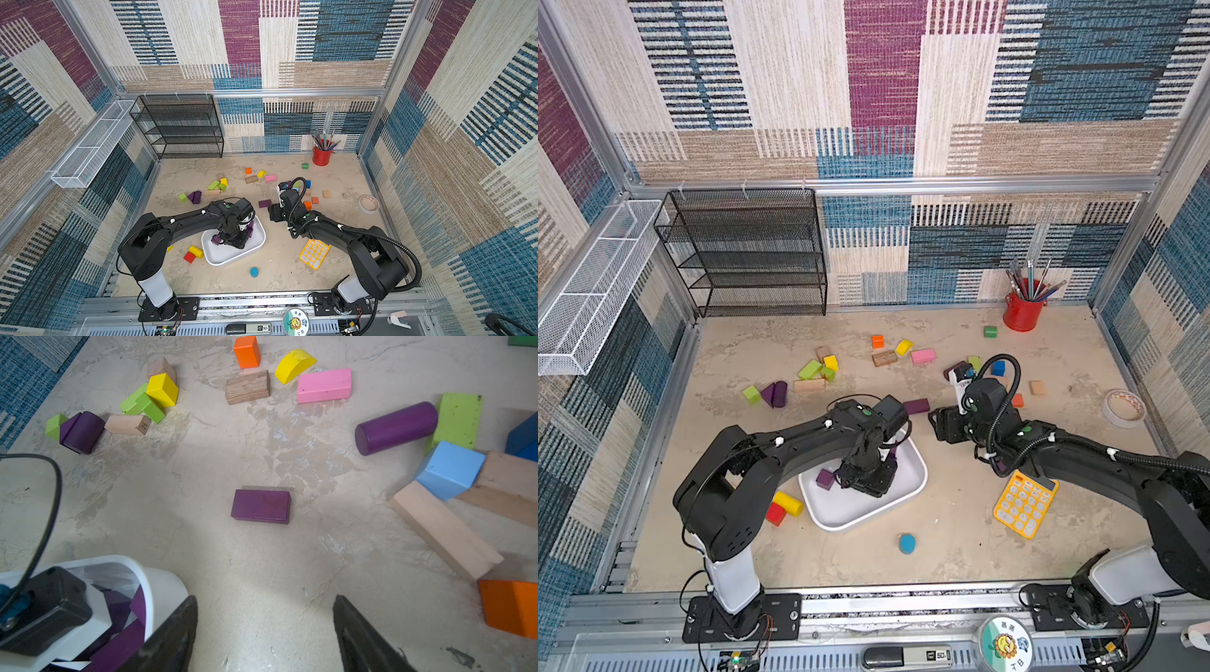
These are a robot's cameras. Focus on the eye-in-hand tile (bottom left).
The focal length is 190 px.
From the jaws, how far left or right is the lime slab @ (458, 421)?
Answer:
17.1 centimetres to the right
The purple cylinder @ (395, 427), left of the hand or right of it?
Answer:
right
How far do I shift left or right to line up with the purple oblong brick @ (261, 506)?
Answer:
0.6 centimetres to the left
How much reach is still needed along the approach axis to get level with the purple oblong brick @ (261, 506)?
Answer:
10.8 centimetres
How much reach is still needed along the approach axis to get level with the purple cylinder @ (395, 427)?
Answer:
11.8 centimetres
